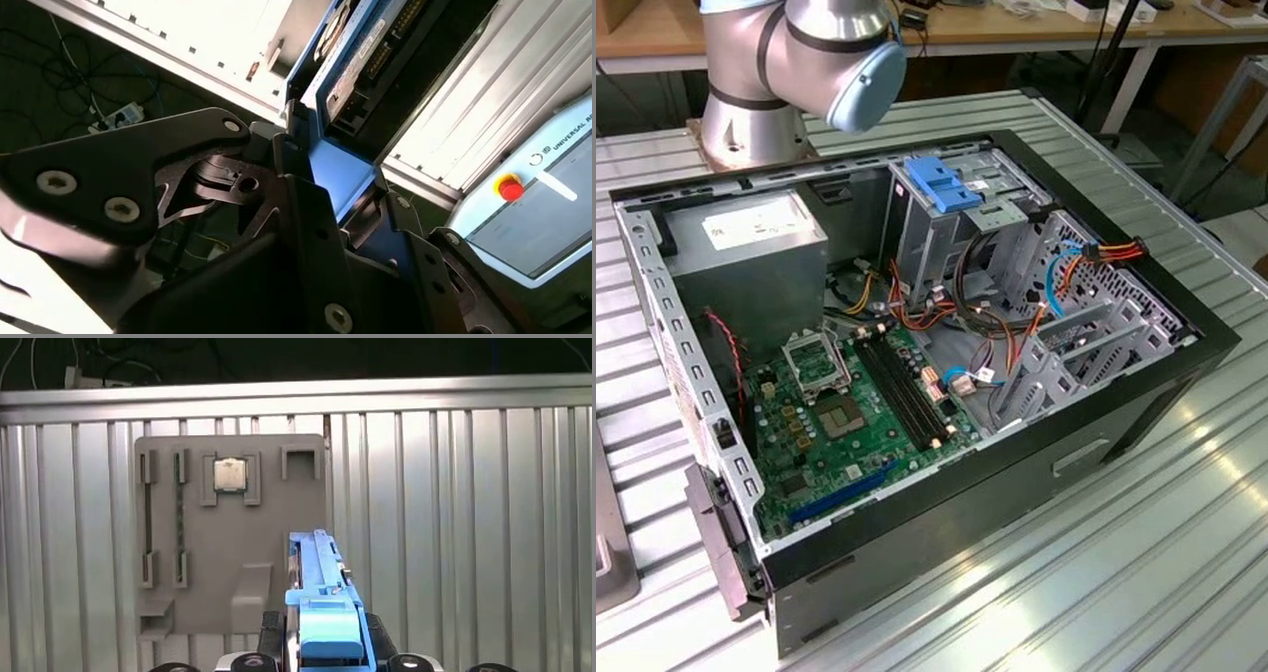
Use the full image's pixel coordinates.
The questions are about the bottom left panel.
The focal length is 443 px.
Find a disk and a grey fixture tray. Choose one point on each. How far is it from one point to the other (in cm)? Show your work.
Disk: pixel (323, 576), depth ≈ 16.9 cm
Grey fixture tray: pixel (231, 543), depth ≈ 48.4 cm
Difference in the image plane ≈ 9.5 cm
Depth difference = 48.4 − 16.9 = 31.5 cm
Distance = √(difference in the image plane² + depth difference²) = √(9.5² + 31.5²) = 32.9 cm
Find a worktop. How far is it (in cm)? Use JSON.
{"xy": [497, 520], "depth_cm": 49.9}
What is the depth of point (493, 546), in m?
0.499
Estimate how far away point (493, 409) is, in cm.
49.7
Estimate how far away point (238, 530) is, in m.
0.484
